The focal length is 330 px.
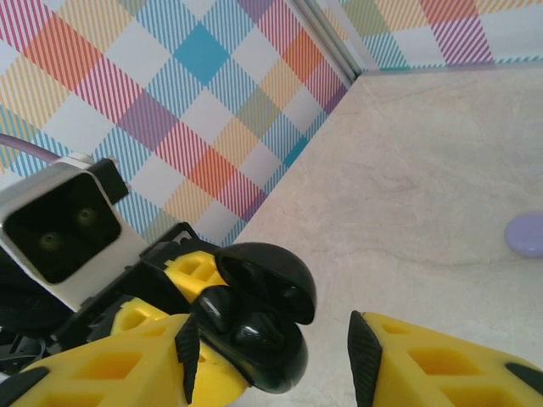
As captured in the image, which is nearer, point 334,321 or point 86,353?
point 86,353

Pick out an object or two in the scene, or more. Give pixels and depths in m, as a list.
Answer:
- raised lid (270,280): 0.117 m
- case (262,352): 0.107 m

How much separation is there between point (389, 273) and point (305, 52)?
565 mm

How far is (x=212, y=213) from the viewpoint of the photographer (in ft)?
2.574

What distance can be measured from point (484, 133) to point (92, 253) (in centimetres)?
53.2

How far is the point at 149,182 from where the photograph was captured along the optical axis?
69.4cm

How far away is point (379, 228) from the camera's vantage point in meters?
0.515

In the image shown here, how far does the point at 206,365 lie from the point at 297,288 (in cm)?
4.4

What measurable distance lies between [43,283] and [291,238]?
51.3cm

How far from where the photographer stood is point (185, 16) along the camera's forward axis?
640 mm

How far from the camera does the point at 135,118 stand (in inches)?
25.47

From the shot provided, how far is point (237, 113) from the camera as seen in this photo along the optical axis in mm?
746

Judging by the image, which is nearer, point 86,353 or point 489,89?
point 86,353

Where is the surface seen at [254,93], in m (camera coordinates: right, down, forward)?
(-0.030, -0.251, 0.753)

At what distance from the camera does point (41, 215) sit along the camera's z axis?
137 mm

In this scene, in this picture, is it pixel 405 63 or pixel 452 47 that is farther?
pixel 405 63

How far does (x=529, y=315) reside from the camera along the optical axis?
0.334 meters

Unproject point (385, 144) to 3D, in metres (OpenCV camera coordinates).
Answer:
(0.216, -0.110, 0.609)
